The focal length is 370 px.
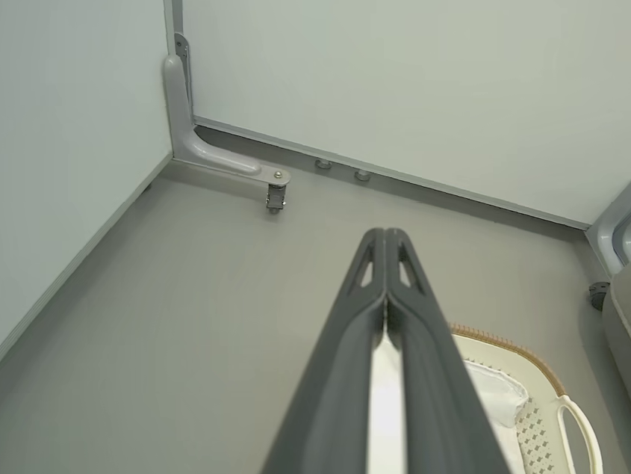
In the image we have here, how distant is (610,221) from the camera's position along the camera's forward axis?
2.543 feet

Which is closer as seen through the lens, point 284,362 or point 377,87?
point 284,362

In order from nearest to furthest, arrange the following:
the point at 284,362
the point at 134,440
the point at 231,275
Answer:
the point at 134,440 → the point at 284,362 → the point at 231,275

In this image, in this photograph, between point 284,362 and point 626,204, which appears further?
point 626,204

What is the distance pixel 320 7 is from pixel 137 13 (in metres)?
0.30

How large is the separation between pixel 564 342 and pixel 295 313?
1.769 ft

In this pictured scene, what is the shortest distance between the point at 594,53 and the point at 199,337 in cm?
84.1

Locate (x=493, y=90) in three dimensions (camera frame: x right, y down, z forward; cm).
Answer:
(35.0, -29.0, 67.3)

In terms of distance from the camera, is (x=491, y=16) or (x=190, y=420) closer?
(x=190, y=420)

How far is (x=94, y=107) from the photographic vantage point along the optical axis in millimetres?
510

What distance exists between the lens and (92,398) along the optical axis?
51.2 cm

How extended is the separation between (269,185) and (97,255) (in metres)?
0.33

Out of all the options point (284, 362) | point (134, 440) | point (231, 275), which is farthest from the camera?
point (231, 275)

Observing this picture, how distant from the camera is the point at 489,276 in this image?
2.480 ft

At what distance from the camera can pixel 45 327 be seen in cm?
57.5

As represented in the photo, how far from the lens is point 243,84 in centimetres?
79.9

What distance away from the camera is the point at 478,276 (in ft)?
2.47

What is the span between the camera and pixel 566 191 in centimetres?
76.7

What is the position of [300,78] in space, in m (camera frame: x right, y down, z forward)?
(-0.027, -0.323, 0.758)

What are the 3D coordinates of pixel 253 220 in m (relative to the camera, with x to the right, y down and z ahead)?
(-0.124, -0.033, 0.788)

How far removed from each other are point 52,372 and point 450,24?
2.704ft

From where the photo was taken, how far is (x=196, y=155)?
2.509 ft

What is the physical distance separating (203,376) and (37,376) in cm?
21.1
